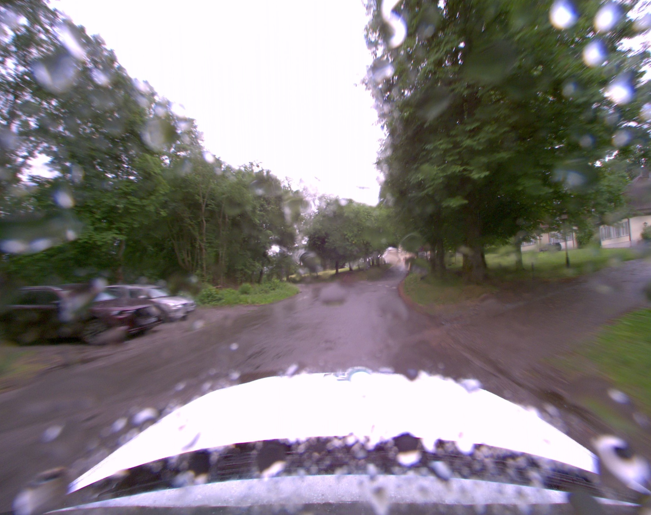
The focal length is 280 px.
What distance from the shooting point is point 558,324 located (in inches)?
220

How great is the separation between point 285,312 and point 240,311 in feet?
11.6

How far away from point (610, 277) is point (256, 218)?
27.8 metres

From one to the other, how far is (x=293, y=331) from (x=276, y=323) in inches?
69.0

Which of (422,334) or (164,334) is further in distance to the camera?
(164,334)

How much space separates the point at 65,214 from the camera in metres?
19.8

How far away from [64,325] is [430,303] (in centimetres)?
1203

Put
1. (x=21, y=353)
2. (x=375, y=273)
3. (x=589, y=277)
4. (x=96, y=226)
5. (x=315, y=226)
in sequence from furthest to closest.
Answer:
1. (x=375, y=273)
2. (x=315, y=226)
3. (x=96, y=226)
4. (x=589, y=277)
5. (x=21, y=353)

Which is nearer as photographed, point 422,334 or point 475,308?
point 422,334

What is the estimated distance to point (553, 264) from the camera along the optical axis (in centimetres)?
1924

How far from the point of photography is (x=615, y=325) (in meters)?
4.91

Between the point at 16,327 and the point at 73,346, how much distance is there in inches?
66.8

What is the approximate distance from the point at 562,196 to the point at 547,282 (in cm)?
693

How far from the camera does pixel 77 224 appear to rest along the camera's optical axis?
749 inches

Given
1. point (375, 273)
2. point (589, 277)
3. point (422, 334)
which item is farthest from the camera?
point (375, 273)

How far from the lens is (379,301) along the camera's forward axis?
518 inches

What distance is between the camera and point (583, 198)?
48.4ft

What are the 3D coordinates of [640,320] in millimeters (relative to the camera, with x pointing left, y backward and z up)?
(-5989, -4828, -1179)

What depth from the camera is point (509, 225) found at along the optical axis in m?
24.0

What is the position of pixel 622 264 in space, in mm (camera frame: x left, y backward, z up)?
(-13742, -11879, -313)

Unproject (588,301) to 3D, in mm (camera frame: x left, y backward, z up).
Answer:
(-7110, -6942, -1177)

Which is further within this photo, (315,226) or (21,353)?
(315,226)

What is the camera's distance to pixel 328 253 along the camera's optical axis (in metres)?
45.7
